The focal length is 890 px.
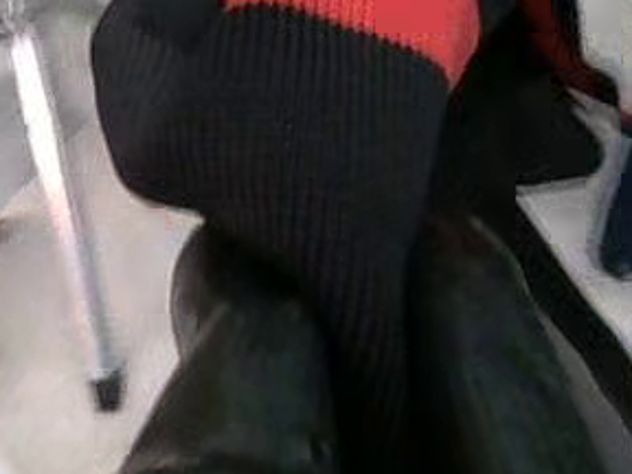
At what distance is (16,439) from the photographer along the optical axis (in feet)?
2.622

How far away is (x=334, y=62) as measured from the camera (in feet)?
0.224

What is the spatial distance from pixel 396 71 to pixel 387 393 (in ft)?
0.083

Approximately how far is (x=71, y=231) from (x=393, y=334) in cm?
71.9

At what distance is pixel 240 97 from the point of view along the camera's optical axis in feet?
0.227

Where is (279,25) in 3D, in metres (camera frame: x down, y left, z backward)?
(-0.017, 0.003, -0.070)

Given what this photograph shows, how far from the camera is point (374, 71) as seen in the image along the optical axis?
6.9cm

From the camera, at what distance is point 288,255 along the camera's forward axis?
0.065m

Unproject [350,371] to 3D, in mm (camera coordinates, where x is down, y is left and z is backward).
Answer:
(9, -2, -63)

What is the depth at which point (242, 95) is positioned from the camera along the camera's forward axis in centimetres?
6.9

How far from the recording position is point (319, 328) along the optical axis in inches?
2.50

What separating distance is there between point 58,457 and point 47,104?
32.2cm

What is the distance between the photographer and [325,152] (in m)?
0.066

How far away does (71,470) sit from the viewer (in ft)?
2.557

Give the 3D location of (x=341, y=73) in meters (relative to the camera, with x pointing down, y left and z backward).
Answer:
(-0.013, -0.002, -0.068)
